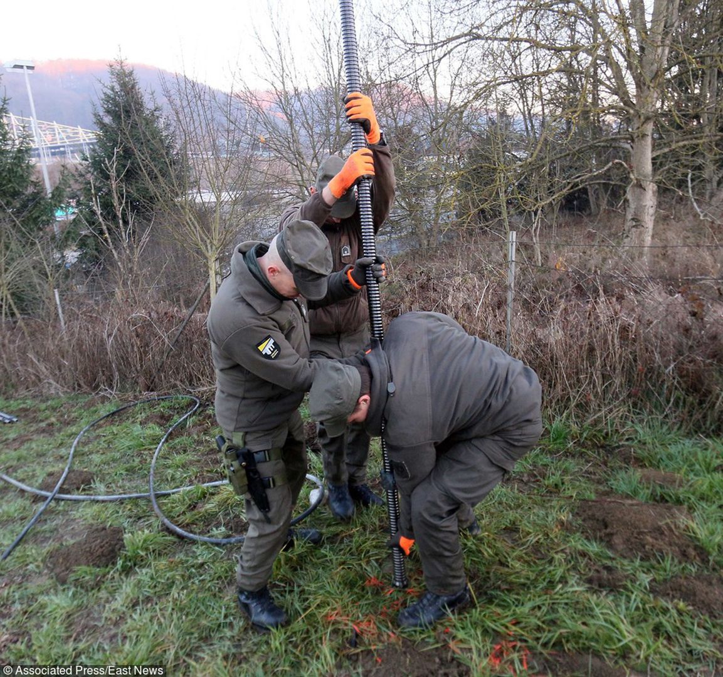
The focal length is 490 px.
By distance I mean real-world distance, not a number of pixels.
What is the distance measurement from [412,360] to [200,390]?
4462mm

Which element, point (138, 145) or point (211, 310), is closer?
point (211, 310)

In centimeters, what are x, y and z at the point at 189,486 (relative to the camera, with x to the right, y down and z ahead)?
(-138, 119, 396)

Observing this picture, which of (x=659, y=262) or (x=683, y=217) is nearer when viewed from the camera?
(x=659, y=262)

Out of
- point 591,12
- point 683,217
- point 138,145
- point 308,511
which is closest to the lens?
point 308,511

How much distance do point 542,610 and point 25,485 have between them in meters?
4.23

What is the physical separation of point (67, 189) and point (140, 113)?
22.3ft

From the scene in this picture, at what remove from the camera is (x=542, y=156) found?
10406 mm

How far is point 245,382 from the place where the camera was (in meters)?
2.44

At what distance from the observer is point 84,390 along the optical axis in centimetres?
672

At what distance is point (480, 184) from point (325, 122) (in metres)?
5.10

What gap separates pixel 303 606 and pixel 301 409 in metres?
2.61

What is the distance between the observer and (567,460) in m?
3.77

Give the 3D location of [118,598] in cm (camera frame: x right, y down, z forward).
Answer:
(-139, 148, 281)

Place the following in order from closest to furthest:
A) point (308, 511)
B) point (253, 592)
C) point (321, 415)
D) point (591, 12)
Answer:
point (321, 415)
point (253, 592)
point (308, 511)
point (591, 12)

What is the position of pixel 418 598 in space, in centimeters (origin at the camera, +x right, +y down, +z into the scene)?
(30, 137, 260)

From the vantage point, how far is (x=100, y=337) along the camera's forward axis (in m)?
6.66

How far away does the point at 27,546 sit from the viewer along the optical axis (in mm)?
3412

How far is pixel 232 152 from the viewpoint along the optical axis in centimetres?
741

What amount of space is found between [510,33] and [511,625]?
917 centimetres

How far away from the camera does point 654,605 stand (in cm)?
237

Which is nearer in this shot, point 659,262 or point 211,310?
point 211,310

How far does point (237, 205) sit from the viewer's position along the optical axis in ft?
25.0
